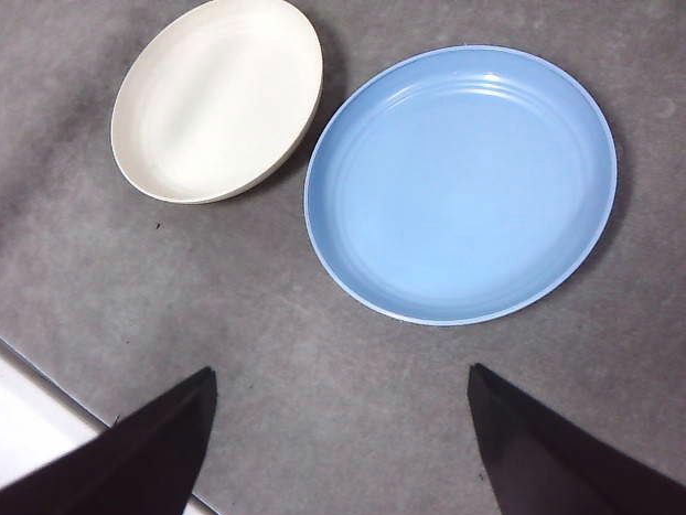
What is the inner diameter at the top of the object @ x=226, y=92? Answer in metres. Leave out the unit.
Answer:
0.180
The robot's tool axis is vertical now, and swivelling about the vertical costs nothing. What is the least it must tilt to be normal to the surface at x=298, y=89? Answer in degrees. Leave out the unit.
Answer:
13
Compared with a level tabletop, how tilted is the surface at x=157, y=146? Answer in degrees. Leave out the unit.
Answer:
21
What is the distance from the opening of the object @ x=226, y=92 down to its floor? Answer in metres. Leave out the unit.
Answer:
0.023
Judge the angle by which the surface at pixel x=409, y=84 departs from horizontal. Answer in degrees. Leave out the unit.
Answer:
40
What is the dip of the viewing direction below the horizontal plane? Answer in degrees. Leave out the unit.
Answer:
64
